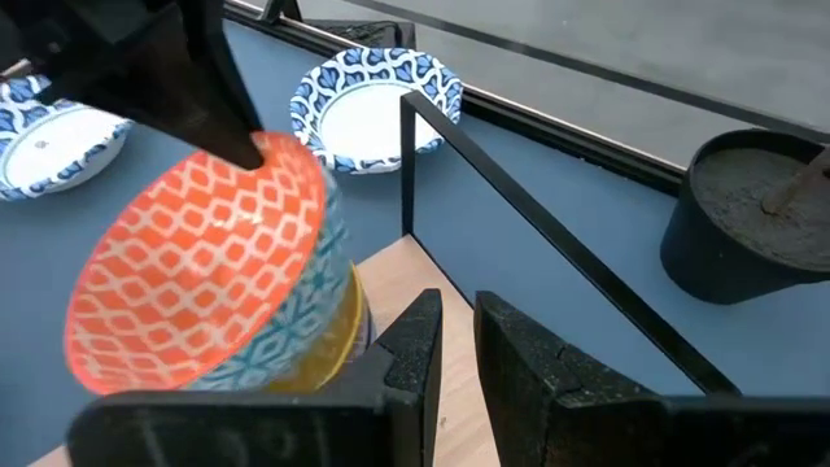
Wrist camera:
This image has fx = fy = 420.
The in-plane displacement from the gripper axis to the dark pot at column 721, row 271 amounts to 206 millimeters right and 75 millimeters down.
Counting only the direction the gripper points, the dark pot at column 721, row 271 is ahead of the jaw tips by 178 millimeters.
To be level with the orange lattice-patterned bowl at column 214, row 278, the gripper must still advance 95 millimeters.
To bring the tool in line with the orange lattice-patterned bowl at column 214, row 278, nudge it left.
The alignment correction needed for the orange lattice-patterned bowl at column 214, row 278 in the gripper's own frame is 115 millimeters left and 39 millimeters down.
